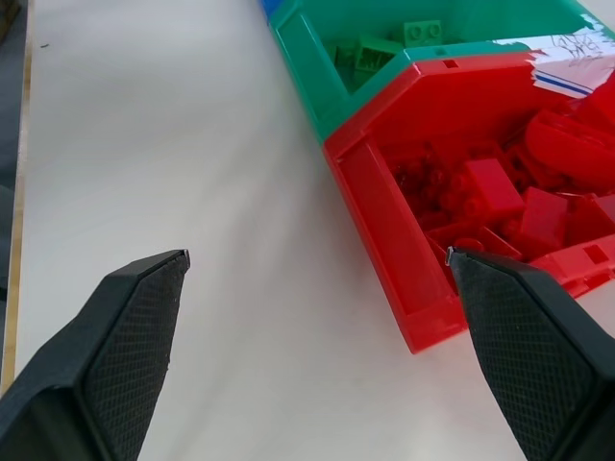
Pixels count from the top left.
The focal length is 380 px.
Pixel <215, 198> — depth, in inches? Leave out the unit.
9.0
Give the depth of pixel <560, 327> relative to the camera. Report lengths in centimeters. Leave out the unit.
6.2
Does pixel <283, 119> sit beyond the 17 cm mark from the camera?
yes
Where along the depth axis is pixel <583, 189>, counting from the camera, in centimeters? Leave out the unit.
21.4
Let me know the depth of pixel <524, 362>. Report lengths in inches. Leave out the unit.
2.7
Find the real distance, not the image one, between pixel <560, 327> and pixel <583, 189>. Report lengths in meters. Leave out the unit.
0.195
